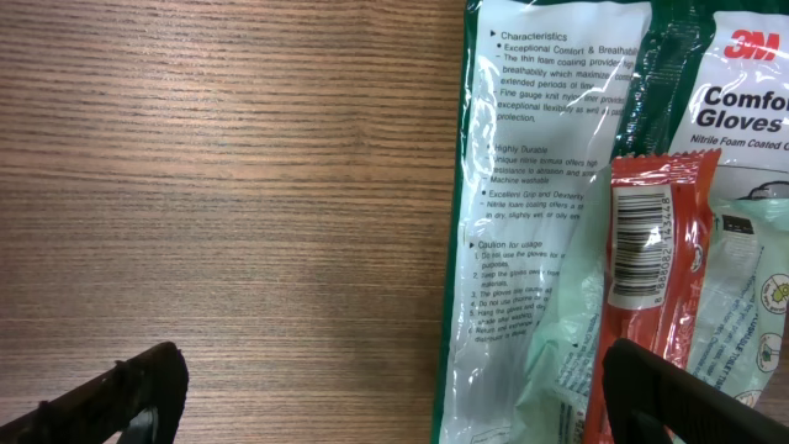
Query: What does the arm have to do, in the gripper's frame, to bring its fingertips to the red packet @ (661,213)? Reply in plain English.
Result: You'd move 0.068 m right, 0.030 m up and 0.020 m forward.
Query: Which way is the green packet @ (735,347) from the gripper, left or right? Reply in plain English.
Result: Right, that's it.
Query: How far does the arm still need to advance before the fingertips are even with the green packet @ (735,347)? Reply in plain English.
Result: 0.025 m or so.
